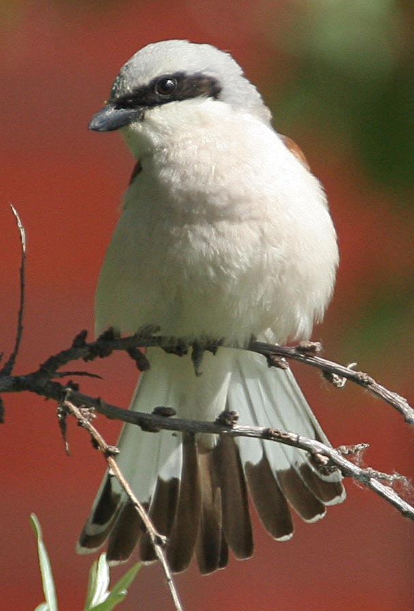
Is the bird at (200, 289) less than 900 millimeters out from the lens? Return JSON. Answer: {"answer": true}
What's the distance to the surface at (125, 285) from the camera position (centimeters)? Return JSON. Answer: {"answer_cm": 44.2}
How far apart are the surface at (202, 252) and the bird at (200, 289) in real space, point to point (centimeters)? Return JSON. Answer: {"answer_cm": 1.1}
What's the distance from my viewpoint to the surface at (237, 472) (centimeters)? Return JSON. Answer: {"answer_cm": 50.2}
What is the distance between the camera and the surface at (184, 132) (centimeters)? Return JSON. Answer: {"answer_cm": 45.9}
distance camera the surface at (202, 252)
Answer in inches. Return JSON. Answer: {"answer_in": 17.1}
